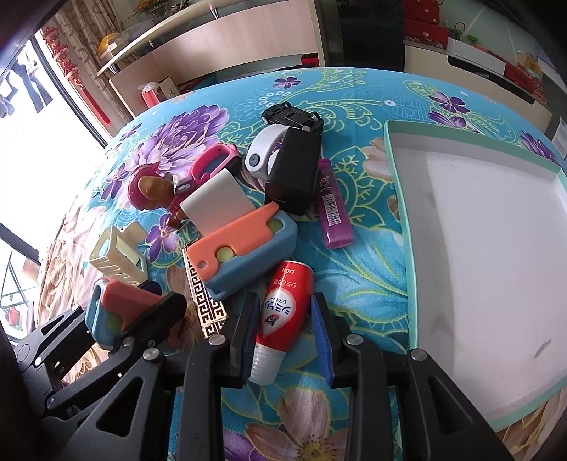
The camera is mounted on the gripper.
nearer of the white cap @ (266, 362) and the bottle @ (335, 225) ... the white cap
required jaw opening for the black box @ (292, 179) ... 29 mm
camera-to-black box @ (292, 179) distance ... 126 mm
